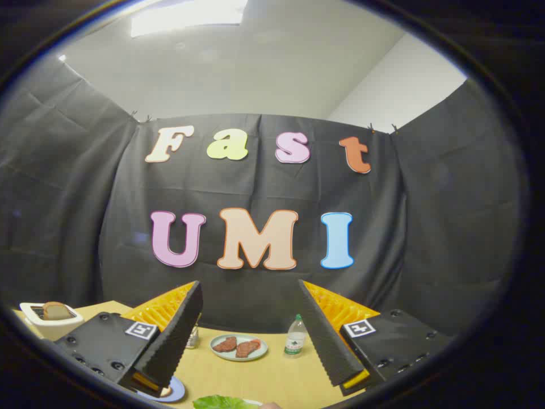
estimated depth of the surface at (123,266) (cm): 67.9
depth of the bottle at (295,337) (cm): 41.0
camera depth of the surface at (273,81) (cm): 147.8
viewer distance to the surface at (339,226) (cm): 81.0
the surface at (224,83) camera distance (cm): 143.4
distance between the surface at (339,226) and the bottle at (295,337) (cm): 56.7
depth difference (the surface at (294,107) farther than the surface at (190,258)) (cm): 108.9
